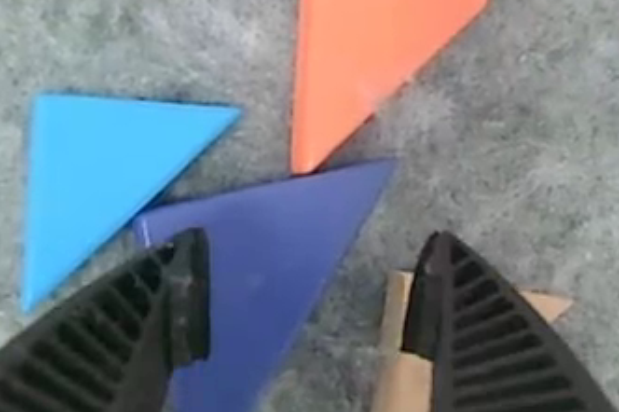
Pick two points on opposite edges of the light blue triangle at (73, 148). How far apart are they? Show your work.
Physical span ≈ 2.5 cm
Edges: (31, 102), (135, 215)
Span in pixels = √((135 − 31)² + (215 − 102)²) = 154 px
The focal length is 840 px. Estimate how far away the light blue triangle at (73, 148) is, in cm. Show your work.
Distance = focal length × physical span / span in pixels = 840 × 2.5 / 154 = 13.6 cm
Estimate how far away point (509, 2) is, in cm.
16.8
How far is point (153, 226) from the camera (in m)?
0.14
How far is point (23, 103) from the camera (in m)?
0.14
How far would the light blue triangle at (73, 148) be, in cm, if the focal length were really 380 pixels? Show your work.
Distance = focal length × physical span / span in pixels = 380 × 2.5 / 154 = 6.2 cm
